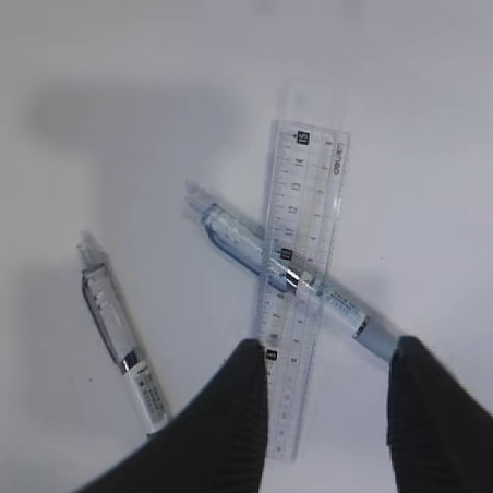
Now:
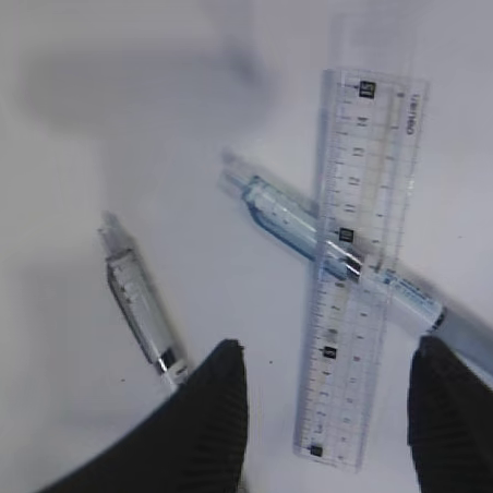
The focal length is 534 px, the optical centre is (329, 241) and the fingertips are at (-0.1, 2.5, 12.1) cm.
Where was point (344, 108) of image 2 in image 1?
[285, 152]
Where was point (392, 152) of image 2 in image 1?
[322, 187]
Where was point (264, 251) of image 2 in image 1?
[218, 267]
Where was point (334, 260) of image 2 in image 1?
[276, 275]
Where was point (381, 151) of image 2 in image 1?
[314, 186]
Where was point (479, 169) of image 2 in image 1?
[393, 203]
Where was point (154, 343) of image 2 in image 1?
[119, 345]
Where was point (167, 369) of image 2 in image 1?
[129, 369]
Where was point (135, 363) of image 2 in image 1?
[100, 365]
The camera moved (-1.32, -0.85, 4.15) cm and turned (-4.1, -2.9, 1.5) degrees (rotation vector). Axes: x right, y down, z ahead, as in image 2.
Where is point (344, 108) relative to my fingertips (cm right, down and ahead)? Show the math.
Same point in image 1: (285, 152)
Lens distortion: small
With the camera's turn undone = (285, 152) rotated by (4.1, 2.9, -1.5) degrees = (309, 113)
Shift in x = 309 − 344 = -35 px
Pixels from centre = 309 − 329 = -20 px
Depth = (focal length × move right − pixels from centre × move ahead) / shift = (534 × (-1.32) − (-20) × 4.15) / (-35) = (-704.88 − (-83)) / (-35) = -621.88 / (-35) = 17.8 cm
Right of the camera = (x − centre x) × depth / focal length = (344 − 329) × 17.8 / 534 = 0.5 cm
Down from the camera = (y − centre y) × depth / focal length = (108 − 241) × 17.8 / 534 = -4.4 cm
From the fingertips = (right, down, depth) − fingertips = (0.5, -4.4, 17.8) − (-0.1, 2.5, 12.1) = (0.6, -6.9, 5.7) cm
Would closing now pinch that exact spot? no
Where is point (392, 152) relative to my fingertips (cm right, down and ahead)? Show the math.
Same point in image 1: (322, 187)
Lens distortion: small
With the camera's turn undone = (322, 187) rotated by (4.1, 2.9, -1.5) degrees = (347, 148)
Shift in x = 347 − 392 = -45 px
Pixels from centre = 347 − 329 = 18 px
Depth = (focal length × move right − pixels from centre × move ahead) / shift = (534 × (-1.32) − 18 × 4.15) / (-45) = (-704.88 − 74.7) / (-45) = -779.58 / (-45) = 17.3 cm
Right of the camera = (x − centre x) × depth / focal length = (392 − 329) × 17.3 / 534 = 2.0 cm
Down from the camera = (y − centre y) × depth / focal length = (152 − 241) × 17.3 / 534 = -2.9 cm
From the fingertips = (right, down, depth) − fingertips = (2.0, -2.9, 17.3) − (-0.1, 2.5, 12.1) = (2.1, -5.4, 5.2) cm
Would closing now pinch that exact spot? no
